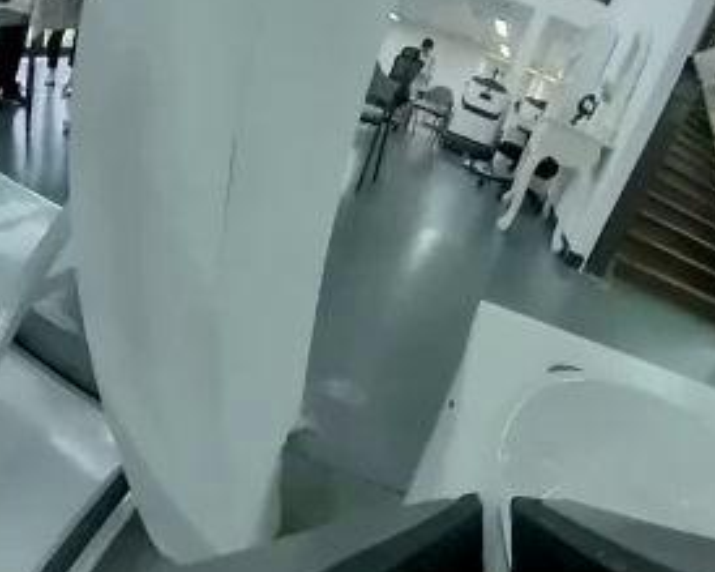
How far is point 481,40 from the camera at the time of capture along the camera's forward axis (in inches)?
183.39

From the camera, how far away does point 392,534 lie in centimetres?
7.7

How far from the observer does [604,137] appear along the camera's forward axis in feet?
6.333

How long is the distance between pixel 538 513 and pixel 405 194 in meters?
2.518

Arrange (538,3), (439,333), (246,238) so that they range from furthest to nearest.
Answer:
1. (538,3)
2. (439,333)
3. (246,238)

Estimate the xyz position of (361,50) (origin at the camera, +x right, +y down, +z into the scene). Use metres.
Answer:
(-0.008, -0.263, 0.420)

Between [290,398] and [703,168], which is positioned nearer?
[290,398]

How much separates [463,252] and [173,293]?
1722mm

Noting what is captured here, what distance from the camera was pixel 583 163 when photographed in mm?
2015

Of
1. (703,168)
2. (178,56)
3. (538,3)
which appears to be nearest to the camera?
(178,56)

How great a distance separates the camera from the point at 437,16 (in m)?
4.746

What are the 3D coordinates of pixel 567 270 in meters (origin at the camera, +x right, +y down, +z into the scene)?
(1.216, -0.106, 2.076)

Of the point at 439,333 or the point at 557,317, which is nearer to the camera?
the point at 439,333

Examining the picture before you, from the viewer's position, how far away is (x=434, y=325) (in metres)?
1.334

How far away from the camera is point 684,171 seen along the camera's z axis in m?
2.517

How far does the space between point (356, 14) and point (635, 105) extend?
2.181m

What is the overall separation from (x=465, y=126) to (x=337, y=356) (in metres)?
4.274

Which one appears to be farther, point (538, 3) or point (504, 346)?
point (538, 3)

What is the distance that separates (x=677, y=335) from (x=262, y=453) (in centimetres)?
213.6

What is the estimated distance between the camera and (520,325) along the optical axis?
0.325 meters

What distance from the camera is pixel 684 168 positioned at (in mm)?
2537

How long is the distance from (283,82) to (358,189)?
2053 mm

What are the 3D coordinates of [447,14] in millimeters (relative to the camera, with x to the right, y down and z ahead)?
(982, -3682, 4681)
